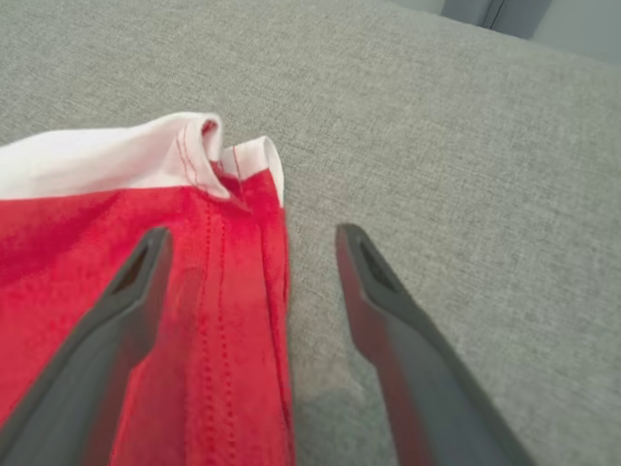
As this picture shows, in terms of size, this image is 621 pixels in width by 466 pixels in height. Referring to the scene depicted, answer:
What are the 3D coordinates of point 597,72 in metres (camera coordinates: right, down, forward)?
(0.108, -0.061, 0.170)

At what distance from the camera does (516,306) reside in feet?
0.419

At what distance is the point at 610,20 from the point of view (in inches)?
16.14

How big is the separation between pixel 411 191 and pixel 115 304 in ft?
0.327

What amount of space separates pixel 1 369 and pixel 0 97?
116 millimetres

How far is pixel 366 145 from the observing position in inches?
5.86

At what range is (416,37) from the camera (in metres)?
0.174

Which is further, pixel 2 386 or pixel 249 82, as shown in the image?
pixel 249 82

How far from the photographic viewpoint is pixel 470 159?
148 millimetres

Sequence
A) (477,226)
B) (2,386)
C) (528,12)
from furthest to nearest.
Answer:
(528,12), (477,226), (2,386)

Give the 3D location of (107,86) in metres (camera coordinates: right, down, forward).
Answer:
(-0.082, -0.060, 0.156)

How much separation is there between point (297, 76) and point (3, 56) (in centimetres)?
13.5

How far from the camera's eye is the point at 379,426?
112mm

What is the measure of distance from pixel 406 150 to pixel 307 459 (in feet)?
0.327

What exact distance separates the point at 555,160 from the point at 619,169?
0.020 meters

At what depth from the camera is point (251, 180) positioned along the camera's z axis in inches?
5.23

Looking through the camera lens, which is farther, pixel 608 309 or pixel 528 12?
pixel 528 12

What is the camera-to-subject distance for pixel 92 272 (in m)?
0.117

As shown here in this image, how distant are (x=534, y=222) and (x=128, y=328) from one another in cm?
12.3

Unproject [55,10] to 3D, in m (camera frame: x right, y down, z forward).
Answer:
(-0.122, -0.108, 0.177)

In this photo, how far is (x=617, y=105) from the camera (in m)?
0.163

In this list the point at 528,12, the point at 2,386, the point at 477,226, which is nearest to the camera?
the point at 2,386
